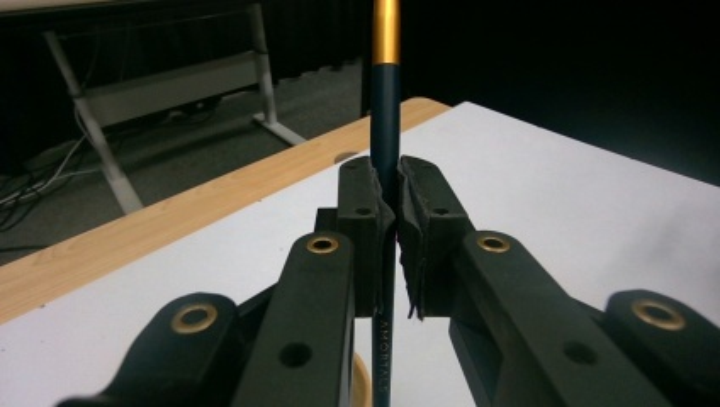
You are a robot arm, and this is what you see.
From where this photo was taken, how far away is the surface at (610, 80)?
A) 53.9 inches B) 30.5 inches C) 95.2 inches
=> B)
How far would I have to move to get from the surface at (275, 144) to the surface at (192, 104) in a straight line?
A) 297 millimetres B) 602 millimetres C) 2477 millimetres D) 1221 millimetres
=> B)
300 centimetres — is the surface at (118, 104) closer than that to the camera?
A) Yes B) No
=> A)
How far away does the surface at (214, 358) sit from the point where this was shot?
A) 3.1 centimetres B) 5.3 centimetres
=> B)
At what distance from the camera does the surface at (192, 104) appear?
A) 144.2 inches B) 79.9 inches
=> B)
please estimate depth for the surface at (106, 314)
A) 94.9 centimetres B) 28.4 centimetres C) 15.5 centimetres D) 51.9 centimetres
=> B)
